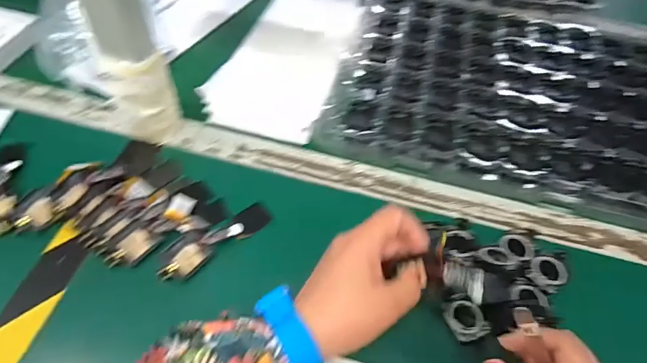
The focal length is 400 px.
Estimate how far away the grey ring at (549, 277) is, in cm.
38.5
